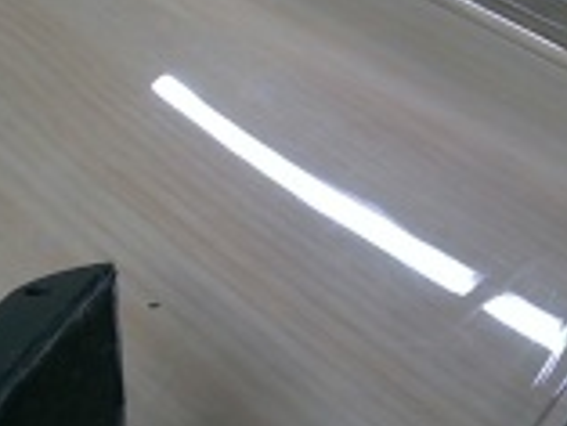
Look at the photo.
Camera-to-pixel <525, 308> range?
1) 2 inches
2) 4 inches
2
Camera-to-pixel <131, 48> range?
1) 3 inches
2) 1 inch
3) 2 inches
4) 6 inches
4
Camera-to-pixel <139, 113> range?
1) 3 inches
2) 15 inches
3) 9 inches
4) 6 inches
4
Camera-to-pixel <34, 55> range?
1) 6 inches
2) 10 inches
1
